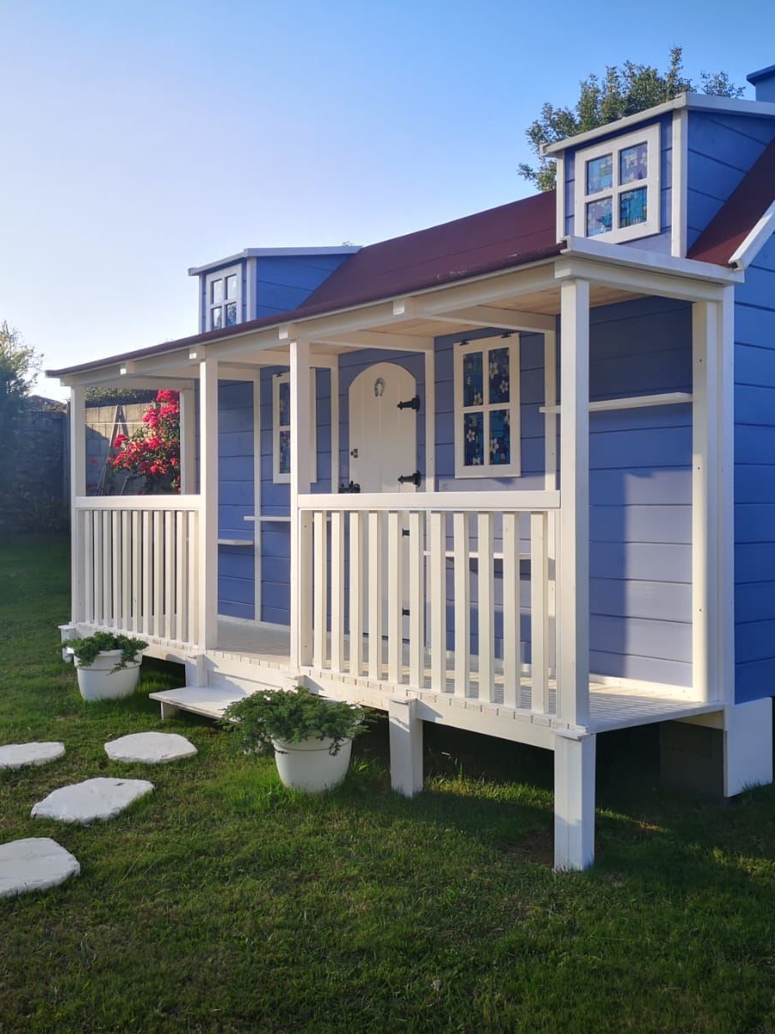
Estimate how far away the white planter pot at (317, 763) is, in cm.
440.2
